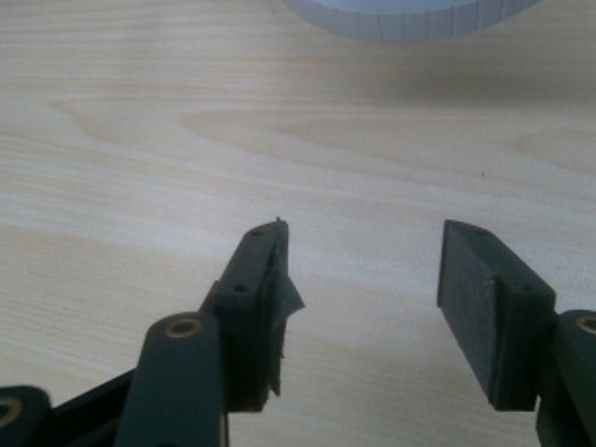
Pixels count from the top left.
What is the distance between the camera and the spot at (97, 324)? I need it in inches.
Estimated at 6.7 inches.
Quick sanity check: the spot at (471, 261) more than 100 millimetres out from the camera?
No.
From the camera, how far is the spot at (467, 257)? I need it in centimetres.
It's roughly 8.9 centimetres from the lens.
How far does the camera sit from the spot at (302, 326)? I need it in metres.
The camera is 0.150 metres from the spot at (302, 326).
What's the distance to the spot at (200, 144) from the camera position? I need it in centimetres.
It's about 19.0 centimetres away.
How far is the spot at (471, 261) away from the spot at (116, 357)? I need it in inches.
My estimate is 5.4 inches.
